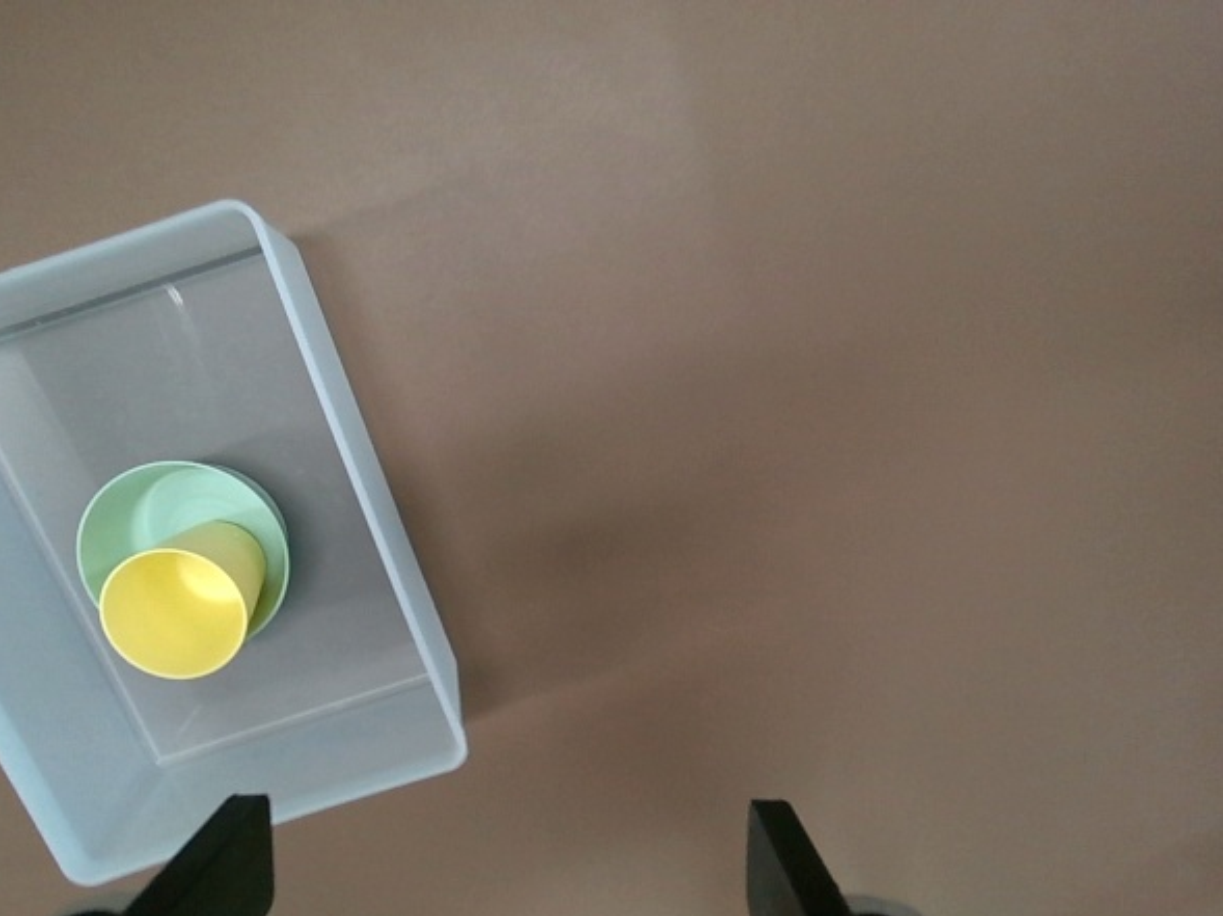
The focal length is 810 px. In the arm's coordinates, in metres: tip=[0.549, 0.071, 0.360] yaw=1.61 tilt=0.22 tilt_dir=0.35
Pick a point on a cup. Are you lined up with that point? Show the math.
Cup: pixel (177, 603)
Where the gripper would land: (508, 440)
Gap right in the image ≈ -0.203 m
Gap up in the image ≈ -0.083 m
Image right, in the arm's axes = (cos(yaw), sin(yaw)) = (cos(1.61), sin(1.61)) = (-0.039, 0.999)
Image up, in the arm's axes = (-sin(yaw), cos(yaw)) = (-0.999, -0.039)
Move = gap right × image right + gap up × image up = -0.203 × (-0.039, 0.999) + (-0.083) × (-0.999, -0.039) = (0.091, -0.200) m
New position = tip + move = (0.549, 0.071) + (0.091, -0.200) = (0.640, -0.129) m
Distance to move = √(0.091² + (-0.200)²) = 0.220 m
Lined up (within 0.02 m)? 0.220 ≥ 0.02, so no
